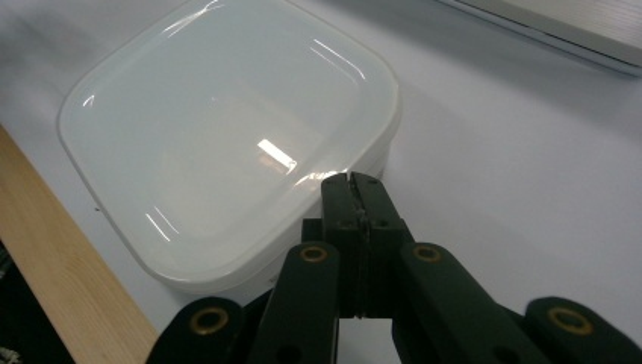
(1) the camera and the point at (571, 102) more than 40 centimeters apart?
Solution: No
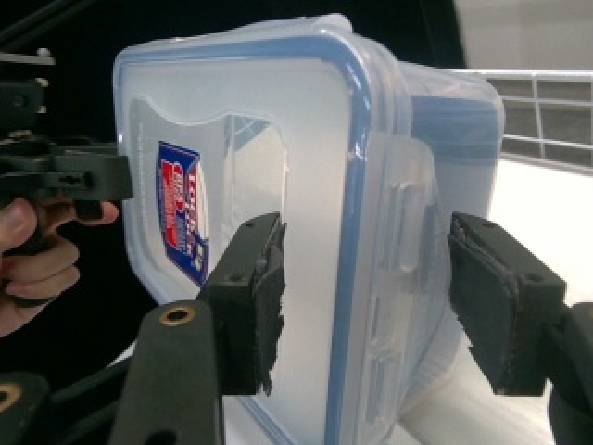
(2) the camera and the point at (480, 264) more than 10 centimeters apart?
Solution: No
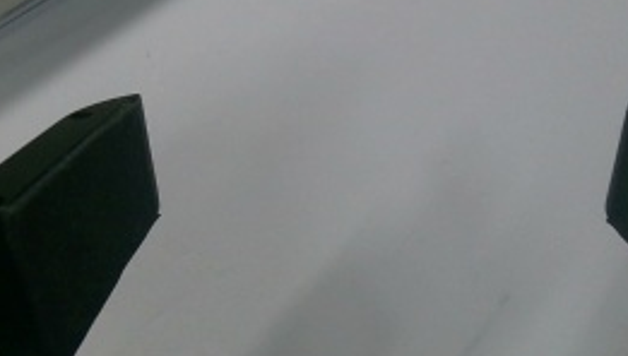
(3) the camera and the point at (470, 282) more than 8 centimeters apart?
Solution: Yes
